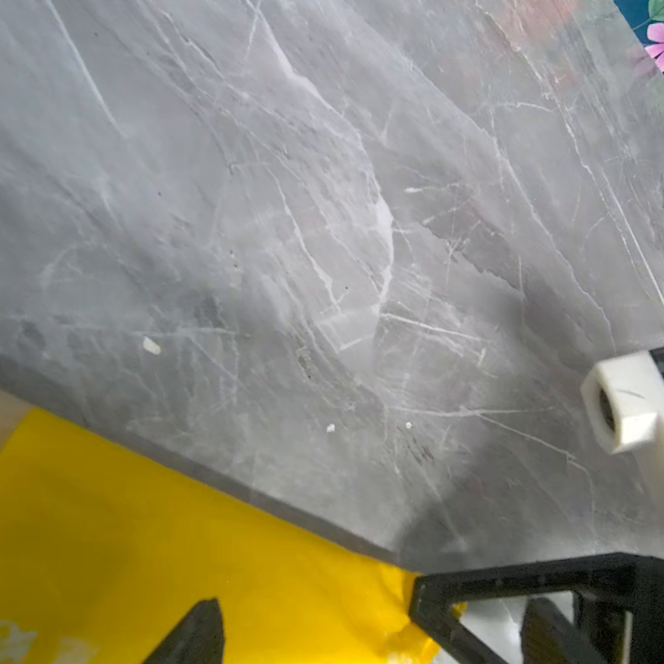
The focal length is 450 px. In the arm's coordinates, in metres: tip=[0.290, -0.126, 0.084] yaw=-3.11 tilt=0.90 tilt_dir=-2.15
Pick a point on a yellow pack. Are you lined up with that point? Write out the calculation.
Yellow pack: pixel (85, 546)
Going straight down, the gripper lands at: (265, 581)
Error right in the image ~ -0.049 m
Error up in the image ~ 0.013 m
Image right, in the arm's axes = (cos(yaw), sin(yaw)) = (cos(-3.11), sin(-3.11)) = (-1.000, -0.032)
Image up, in the arm's axes = (-sin(yaw), cos(yaw)) = (0.032, -1.000)
Move = error right * image right + error up * image up = -0.049 * (-1.000, -0.032) + 0.013 * (0.032, -1.000) = (0.049, -0.011) m
Goal = tip + move = (0.290, -0.126) + (0.049, -0.011) = (0.339, -0.137) m
Length of the move = sqrt(0.049**2 + (-0.011)**2) = 0.050 m
Lined up (within 0.02 m)? 0.050 >= 0.02, so no
